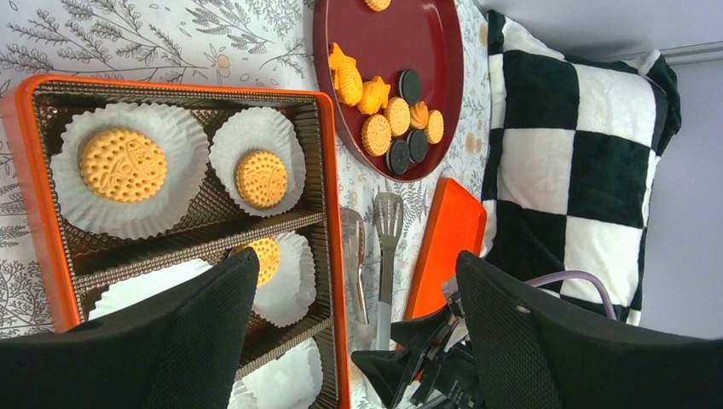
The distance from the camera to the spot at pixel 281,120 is 32cm.
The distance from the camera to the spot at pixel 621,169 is 64cm.
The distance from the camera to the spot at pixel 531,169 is 68cm.
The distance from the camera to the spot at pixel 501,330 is 10cm.
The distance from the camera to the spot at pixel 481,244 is 73cm.
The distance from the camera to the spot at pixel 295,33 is 34cm.
